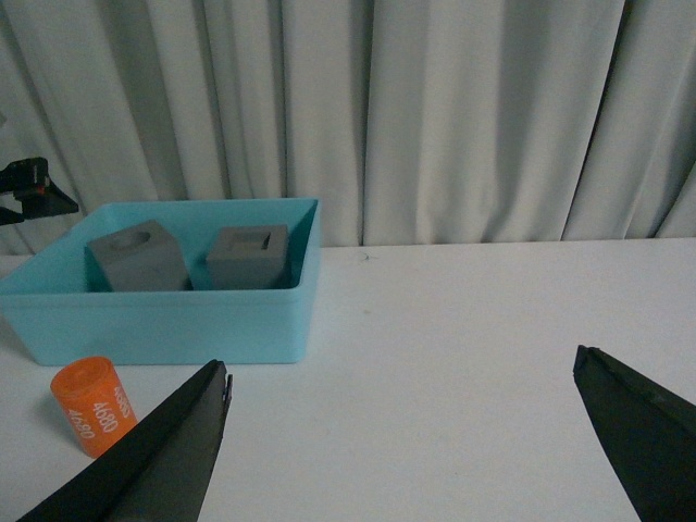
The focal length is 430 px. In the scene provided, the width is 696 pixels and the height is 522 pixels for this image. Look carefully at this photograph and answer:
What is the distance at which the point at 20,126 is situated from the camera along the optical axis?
1.942 ft

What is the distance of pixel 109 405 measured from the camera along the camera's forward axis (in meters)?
0.355

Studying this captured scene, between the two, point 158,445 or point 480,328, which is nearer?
point 158,445

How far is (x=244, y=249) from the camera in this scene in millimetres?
533

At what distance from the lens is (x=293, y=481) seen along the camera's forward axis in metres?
0.358

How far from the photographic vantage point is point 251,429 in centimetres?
40.4

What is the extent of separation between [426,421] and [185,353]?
262 mm

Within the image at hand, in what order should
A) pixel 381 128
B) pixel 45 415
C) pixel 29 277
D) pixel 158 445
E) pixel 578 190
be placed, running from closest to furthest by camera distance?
pixel 158 445
pixel 45 415
pixel 29 277
pixel 381 128
pixel 578 190

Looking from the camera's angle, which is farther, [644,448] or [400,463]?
[400,463]

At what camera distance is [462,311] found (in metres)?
0.551

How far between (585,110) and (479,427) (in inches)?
17.71

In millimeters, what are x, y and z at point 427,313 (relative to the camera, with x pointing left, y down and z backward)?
(-101, 60, -550)

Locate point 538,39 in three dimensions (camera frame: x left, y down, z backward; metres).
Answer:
(-0.241, -0.287, -0.544)

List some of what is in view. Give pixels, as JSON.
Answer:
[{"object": "box", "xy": [163, 321]}]

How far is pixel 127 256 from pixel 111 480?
19.93 inches

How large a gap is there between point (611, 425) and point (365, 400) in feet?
1.176

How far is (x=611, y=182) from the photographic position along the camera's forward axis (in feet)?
2.101

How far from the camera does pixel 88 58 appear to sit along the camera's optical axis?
53.8cm
